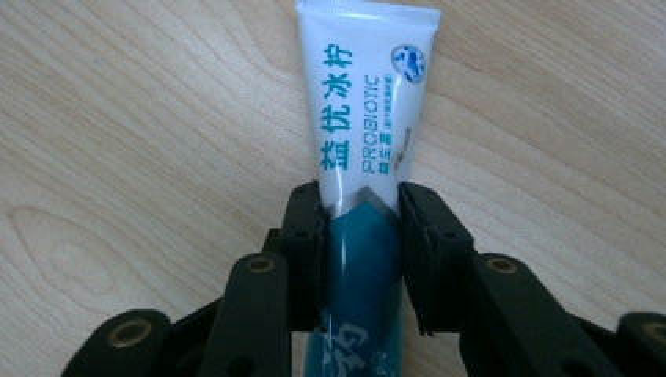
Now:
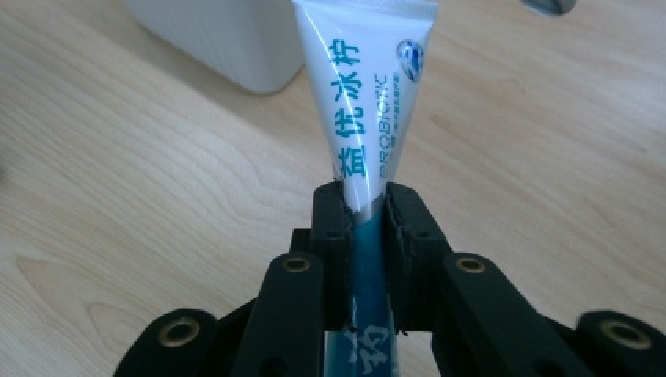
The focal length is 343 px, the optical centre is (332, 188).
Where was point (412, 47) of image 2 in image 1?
moved
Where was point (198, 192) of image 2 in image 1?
[198, 20]
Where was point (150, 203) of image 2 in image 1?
[111, 38]
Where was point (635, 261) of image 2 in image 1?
out of view
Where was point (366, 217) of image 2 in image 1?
moved
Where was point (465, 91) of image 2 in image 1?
out of view
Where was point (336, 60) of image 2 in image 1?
moved
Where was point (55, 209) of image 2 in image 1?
out of view
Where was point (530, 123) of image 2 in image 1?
out of view
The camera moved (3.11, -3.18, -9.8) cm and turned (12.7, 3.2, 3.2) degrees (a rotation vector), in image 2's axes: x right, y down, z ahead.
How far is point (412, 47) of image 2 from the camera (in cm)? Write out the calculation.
In image 1: it moved, so can't triangulate
Depth: about 9.1 cm
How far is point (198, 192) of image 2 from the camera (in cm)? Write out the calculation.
In image 1: (198, 20)
Lens distortion: small
Corrected for the turn = (198, 20) rotated by (-12.7, -3.2, -3.2) degrees = (180, 111)
Parallax in y = 111 - 192 = -81 px
Pixels from centre = 111 - 188 = -77 px
Depth = (focal length * move down - pixels from centre * move ahead) / parallax = (343 * (-3.18) - (-77) * (-9.8)) / (-81) = (-1090.74 - 754.6) / (-81) = -1845.34 / (-81) = 22.8 cm
